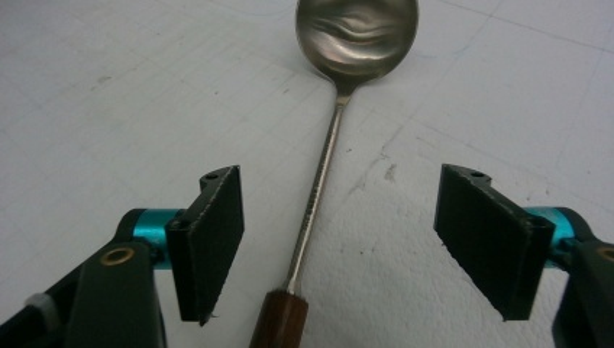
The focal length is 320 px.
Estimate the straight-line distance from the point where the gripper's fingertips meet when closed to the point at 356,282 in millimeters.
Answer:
42

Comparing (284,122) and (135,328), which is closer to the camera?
(135,328)

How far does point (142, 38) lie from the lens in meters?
0.238

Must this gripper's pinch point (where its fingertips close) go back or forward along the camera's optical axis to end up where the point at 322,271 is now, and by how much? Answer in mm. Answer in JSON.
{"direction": "forward", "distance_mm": 19}

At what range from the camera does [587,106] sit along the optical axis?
0.172m

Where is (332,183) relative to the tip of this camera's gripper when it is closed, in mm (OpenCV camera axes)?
(4, -2, 43)

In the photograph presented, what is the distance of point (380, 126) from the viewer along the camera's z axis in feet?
0.570

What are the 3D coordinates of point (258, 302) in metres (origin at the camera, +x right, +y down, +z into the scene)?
(-0.019, 0.052, 0.126)

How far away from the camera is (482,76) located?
19.1cm

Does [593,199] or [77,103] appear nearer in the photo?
[593,199]

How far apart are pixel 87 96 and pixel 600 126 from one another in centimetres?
30.1

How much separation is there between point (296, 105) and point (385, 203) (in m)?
0.081

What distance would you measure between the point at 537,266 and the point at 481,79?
0.156 metres

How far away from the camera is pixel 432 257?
0.131 m

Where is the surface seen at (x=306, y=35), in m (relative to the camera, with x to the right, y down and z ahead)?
(0.000, -0.082, 0.186)

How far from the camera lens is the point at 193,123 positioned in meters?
0.184

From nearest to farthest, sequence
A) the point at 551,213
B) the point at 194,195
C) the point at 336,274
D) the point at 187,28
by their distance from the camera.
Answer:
1. the point at 551,213
2. the point at 336,274
3. the point at 194,195
4. the point at 187,28

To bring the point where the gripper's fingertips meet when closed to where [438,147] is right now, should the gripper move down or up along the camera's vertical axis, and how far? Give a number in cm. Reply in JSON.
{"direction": "up", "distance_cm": 2.0}

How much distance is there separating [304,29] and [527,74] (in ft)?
0.451

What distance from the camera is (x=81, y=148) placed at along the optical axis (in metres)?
0.179

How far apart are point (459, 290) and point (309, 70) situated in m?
0.151

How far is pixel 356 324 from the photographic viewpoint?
119 millimetres

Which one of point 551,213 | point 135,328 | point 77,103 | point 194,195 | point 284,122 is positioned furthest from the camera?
point 77,103

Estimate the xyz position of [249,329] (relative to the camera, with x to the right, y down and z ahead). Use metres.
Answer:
(-0.022, 0.060, 0.120)

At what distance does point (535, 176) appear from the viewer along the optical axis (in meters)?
0.150

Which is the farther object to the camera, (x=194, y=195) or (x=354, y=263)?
(x=194, y=195)

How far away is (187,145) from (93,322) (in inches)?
5.47
